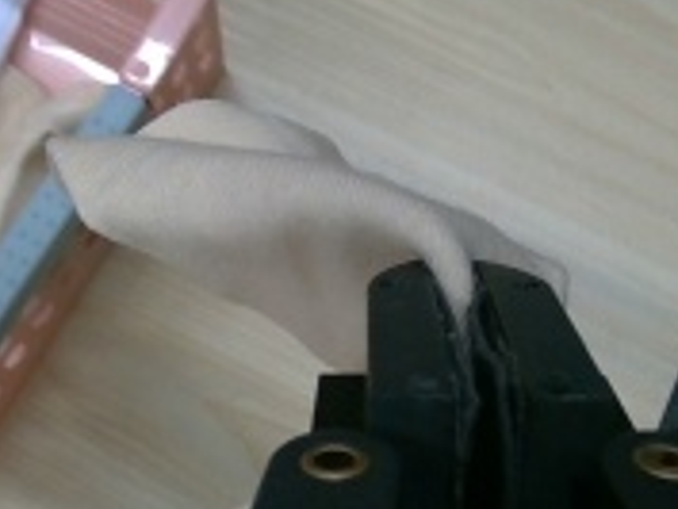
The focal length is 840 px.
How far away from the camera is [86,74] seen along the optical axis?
321mm

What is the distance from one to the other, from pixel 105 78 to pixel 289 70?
0.069 m

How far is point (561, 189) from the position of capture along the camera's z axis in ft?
1.024

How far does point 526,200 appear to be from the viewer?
1.019ft

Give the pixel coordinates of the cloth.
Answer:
[262, 216]

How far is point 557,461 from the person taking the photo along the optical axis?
0.076 meters

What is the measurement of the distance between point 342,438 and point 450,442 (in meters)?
0.011

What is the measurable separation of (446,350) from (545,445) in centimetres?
1.6

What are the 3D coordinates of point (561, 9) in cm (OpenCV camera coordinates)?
(9.0, -9.9, 33.5)

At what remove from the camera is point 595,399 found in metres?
0.076

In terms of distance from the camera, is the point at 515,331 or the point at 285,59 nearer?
the point at 515,331

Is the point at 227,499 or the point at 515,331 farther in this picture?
the point at 227,499

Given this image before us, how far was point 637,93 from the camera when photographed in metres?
0.324

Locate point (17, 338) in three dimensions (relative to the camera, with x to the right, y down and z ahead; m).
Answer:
(-0.099, 0.026, 0.262)

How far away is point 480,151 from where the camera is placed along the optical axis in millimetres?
316

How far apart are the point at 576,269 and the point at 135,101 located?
0.548 ft

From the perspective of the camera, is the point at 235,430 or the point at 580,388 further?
the point at 235,430

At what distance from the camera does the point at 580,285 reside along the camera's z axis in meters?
0.301
